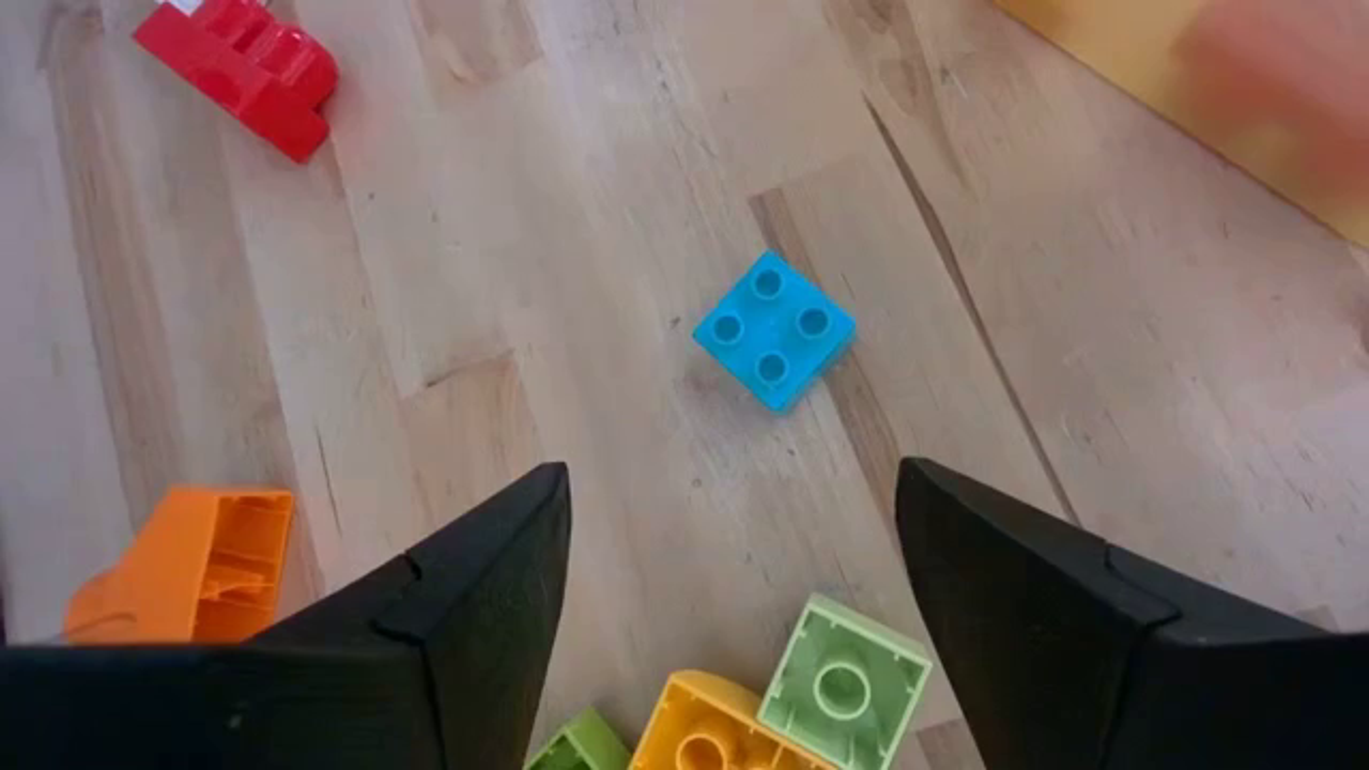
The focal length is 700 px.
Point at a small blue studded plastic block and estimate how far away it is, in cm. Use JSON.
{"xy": [777, 332], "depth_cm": 18.4}
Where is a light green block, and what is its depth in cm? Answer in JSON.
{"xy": [843, 694], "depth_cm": 16.8}
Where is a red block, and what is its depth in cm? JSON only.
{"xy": [244, 56], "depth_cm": 23.7}
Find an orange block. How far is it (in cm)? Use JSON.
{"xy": [187, 589], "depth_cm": 20.7}
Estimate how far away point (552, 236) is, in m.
0.23
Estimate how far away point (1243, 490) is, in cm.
17.0
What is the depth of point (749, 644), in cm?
19.5
